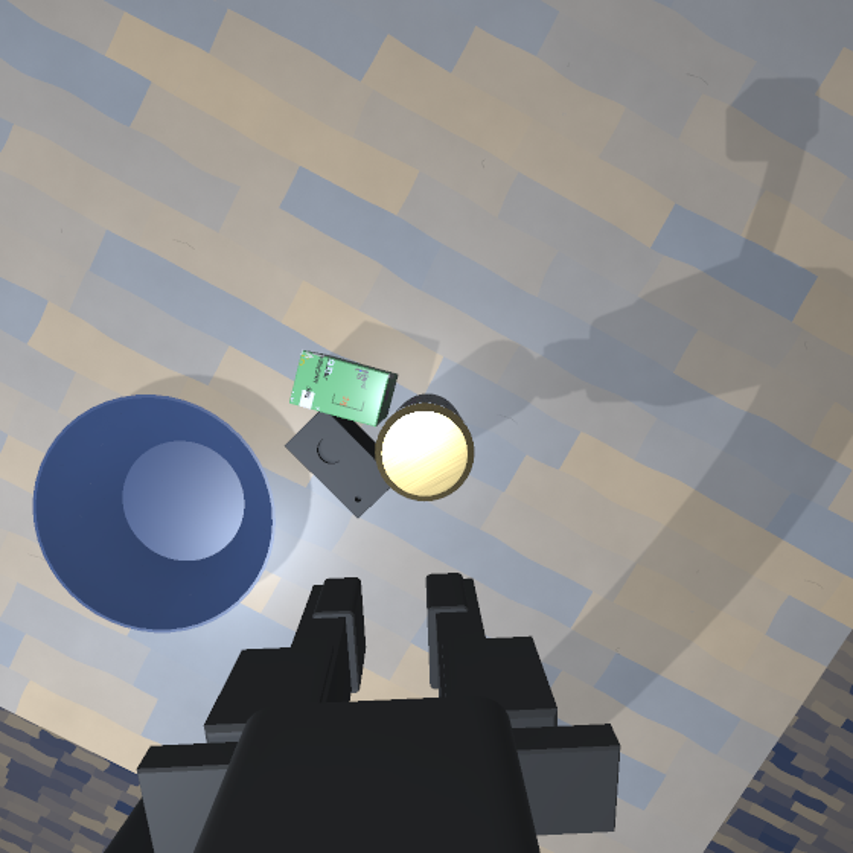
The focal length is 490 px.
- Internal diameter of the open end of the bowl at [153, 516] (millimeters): 171 mm
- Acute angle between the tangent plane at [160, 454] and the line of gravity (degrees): 89 deg
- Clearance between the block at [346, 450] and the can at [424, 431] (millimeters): 12 mm
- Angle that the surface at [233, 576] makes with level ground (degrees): 49 deg
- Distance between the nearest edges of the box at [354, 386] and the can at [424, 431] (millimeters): 6 mm
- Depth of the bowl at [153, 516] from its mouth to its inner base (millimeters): 42 mm
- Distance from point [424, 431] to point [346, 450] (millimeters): 105 mm
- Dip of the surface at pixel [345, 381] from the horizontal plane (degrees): 0 deg
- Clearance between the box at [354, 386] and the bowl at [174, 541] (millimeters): 50 mm
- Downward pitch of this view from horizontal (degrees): 84 deg
